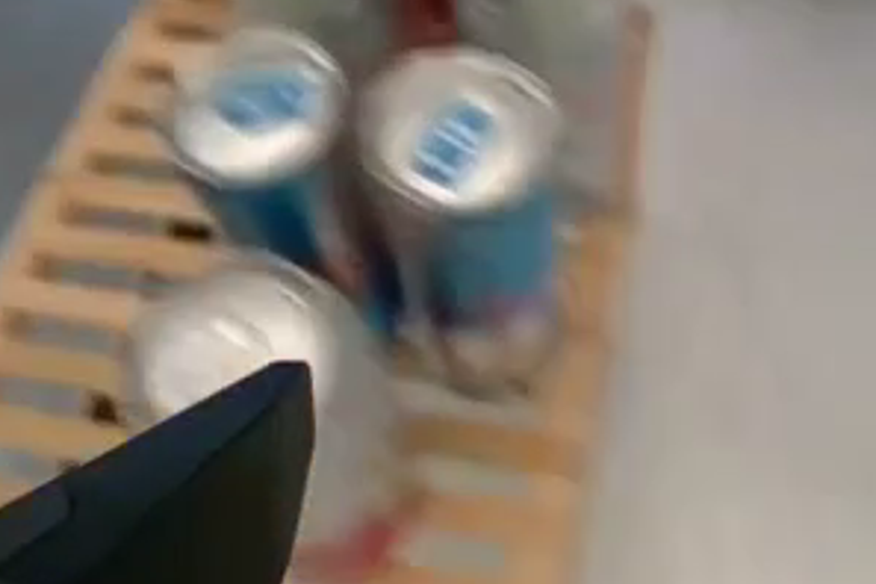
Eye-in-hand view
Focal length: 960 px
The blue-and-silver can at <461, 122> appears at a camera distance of 9.8 inches.
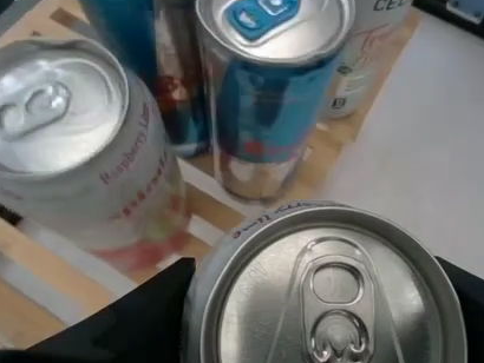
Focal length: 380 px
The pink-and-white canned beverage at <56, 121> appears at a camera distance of 4.6 inches.
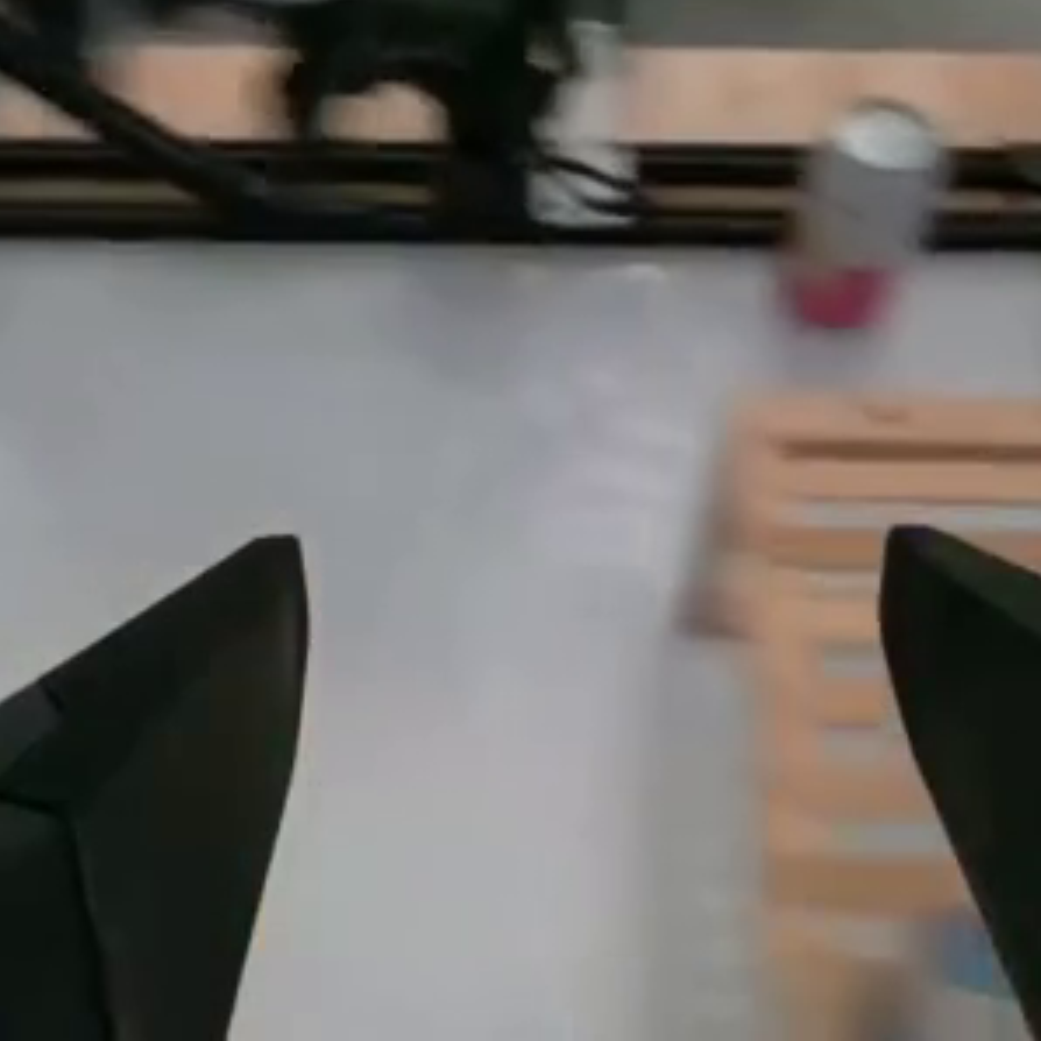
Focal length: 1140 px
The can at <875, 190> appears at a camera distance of 22.3 inches.
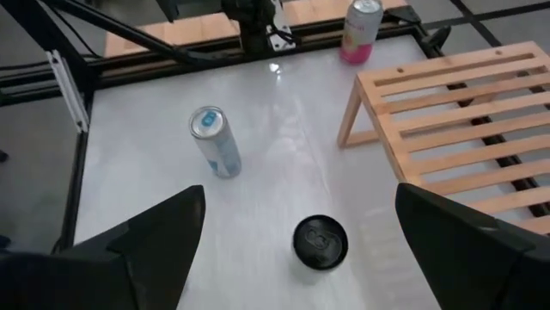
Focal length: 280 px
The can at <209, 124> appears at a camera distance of 14.8 inches.
